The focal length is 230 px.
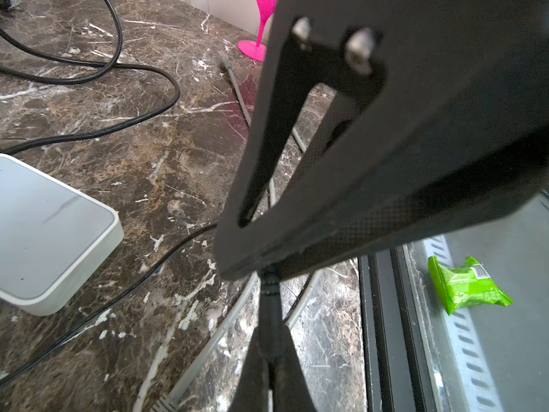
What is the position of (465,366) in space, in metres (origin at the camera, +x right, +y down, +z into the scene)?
(0.171, 0.134, 0.209)

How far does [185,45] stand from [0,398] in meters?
0.435

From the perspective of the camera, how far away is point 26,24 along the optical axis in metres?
0.284

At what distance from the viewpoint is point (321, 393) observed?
0.164 metres

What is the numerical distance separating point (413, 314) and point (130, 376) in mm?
237

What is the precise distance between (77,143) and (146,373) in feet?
0.650

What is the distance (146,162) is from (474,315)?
368 mm

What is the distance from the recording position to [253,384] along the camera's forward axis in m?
0.064

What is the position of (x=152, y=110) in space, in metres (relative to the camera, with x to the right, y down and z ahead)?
(-0.145, -0.106, 0.269)

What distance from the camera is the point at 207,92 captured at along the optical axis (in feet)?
1.062

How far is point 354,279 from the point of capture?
0.227 m

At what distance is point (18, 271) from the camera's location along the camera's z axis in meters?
0.128

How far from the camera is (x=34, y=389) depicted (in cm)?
12.0

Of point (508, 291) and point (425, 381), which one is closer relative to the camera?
point (425, 381)

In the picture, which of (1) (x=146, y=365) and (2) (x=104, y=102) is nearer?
(1) (x=146, y=365)

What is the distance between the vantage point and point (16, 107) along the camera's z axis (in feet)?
0.696

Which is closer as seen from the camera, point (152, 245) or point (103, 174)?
point (152, 245)

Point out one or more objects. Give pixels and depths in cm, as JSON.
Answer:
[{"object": "green packet", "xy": [468, 285], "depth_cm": 23.3}]
